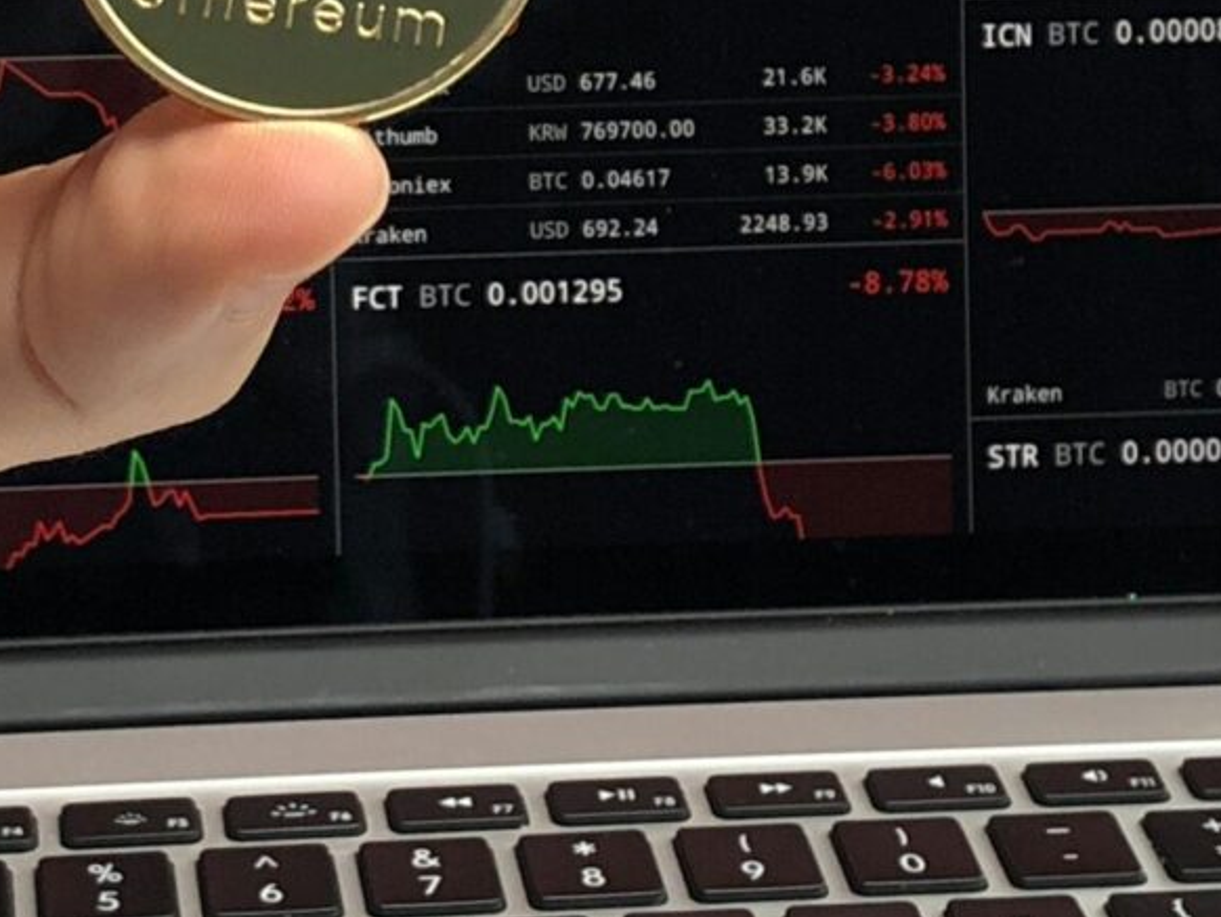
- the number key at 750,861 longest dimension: 1.6 cm
